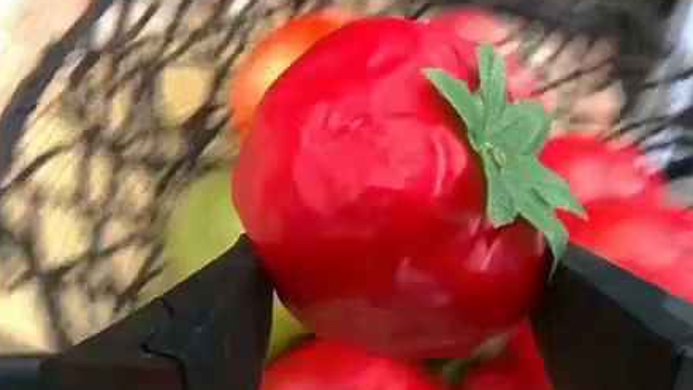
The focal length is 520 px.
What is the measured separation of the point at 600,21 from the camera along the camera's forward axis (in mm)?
391

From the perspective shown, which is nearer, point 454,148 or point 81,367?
point 81,367

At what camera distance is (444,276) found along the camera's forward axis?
8.4 centimetres

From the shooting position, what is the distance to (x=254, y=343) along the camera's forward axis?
9.4cm

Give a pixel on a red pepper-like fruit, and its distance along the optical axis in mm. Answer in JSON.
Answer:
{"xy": [382, 186], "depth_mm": 79}

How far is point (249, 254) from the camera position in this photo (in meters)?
0.094

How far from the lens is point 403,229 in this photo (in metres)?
0.081

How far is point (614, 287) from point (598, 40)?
0.373m

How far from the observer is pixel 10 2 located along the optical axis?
0.280 metres

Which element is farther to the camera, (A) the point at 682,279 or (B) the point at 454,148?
(A) the point at 682,279

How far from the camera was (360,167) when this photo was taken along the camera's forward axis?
0.262ft

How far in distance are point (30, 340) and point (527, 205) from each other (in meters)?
0.220

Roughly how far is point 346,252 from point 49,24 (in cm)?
27.9

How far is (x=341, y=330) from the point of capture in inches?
3.87

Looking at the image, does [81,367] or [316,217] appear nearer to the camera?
[81,367]

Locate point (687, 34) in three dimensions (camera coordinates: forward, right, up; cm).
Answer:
(33.5, 22.8, 10.8)

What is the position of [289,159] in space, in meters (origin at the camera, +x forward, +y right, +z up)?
(0.084, -0.009, 0.006)

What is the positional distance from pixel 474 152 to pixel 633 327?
0.033 m

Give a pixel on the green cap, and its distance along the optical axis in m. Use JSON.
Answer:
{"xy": [506, 137], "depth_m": 0.085}
